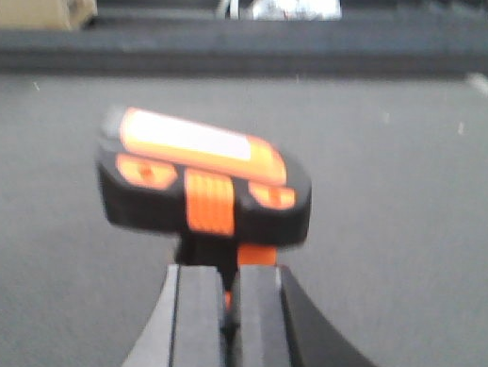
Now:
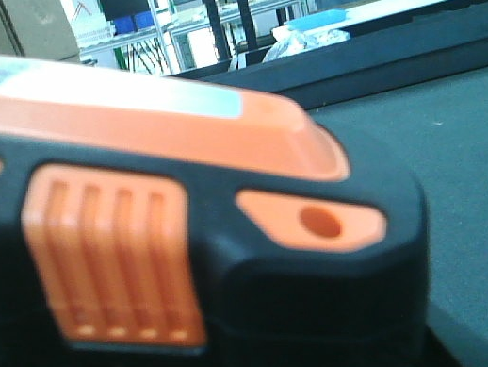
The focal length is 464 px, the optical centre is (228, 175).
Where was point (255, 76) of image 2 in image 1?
[254, 40]
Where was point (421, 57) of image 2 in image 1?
[391, 56]
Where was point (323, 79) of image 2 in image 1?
[309, 53]
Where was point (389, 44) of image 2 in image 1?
[370, 38]
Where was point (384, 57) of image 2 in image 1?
[363, 48]
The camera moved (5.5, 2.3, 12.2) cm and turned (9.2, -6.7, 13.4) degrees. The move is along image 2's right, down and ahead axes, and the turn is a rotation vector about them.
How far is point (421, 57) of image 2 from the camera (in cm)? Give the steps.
Match in image 1: (391, 56)
Lens distortion: small
With the camera's turn undone = (391, 56) rotated by (-9.2, 6.7, -13.4) degrees = (423, 88)
Disparity in y = 88 − 57 = 31 px
Pixels from centre = 88 − 175 = -87 px
Depth = (focal length × move down − pixels from centre × move ahead) ÷ disparity = (464 × 2.3 − (-87) × 12.2) ÷ 31 = (1067.2 − (-1061.4)) ÷ 31 = 2128.6 ÷ 31 = 68.7 cm
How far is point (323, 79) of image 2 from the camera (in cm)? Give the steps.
Match in image 1: (309, 53)
Lens distortion: small
With the camera's turn undone = (309, 53) rotated by (-9.2, 6.7, -13.4) degrees = (340, 106)
Disparity in y = 106 − 79 = 27 px
Pixels from centre = 106 − 175 = -69 px
Depth = (focal length × move down − pixels from centre × move ahead) ÷ disparity = (464 × 2.3 − (-69) × 12.2) ÷ 27 = (1067.2 − (-841.8)) ÷ 27 = 1909 ÷ 27 = 70.7 cm
